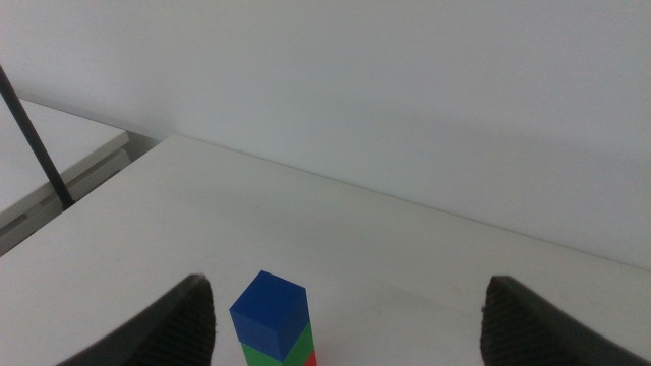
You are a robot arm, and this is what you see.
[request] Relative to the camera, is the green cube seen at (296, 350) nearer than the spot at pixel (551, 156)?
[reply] Yes
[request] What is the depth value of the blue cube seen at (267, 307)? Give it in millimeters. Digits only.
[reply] 389
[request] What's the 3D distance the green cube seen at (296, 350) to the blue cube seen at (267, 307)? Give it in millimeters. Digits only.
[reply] 58
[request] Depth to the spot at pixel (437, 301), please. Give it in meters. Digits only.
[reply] 0.582
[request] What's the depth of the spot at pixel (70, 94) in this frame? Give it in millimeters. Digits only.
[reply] 1047
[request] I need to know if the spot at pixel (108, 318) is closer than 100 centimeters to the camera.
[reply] Yes
